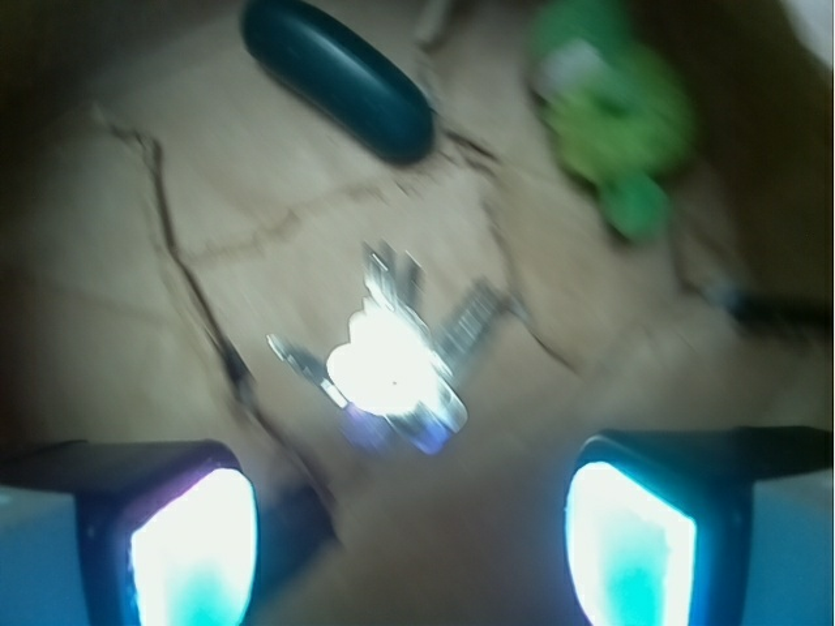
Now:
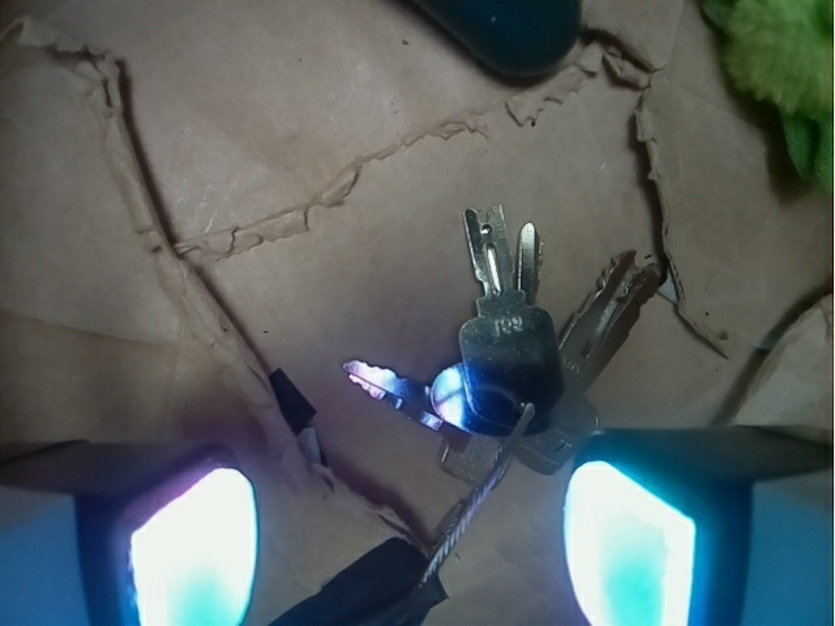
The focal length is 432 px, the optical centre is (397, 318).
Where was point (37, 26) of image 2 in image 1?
[102, 108]
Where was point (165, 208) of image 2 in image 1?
[169, 227]
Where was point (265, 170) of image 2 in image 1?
[234, 209]
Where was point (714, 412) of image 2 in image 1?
[565, 411]
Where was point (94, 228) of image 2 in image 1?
[124, 235]
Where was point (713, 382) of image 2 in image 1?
[562, 386]
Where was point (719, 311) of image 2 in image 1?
[562, 328]
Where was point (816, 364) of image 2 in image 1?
[640, 370]
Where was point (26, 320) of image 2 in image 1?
[70, 288]
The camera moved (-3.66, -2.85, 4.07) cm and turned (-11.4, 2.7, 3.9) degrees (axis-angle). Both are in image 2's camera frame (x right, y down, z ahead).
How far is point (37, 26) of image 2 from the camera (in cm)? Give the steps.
Match in image 1: (102, 108)
Lens distortion: too large to triangulate
Estimated depth ≈ 7.6 cm
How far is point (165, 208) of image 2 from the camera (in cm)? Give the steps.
Match in image 1: (169, 227)
Lens distortion: small
Without the rotation = (169, 227) rotated by (11.4, -2.7, -3.9) degrees = (118, 146)
Disparity in y = 146 - 208 = -62 px
Pixels from centre = 146 - 318 = -172 px
Depth = (focal length * move down - pixels from centre * move ahead) / disparity = (432 * (-2.85) - (-172) * 4.07) / (-62) = (-1231.2 - (-700.04)) / (-62) = -531.16 / (-62) = 8.6 cm
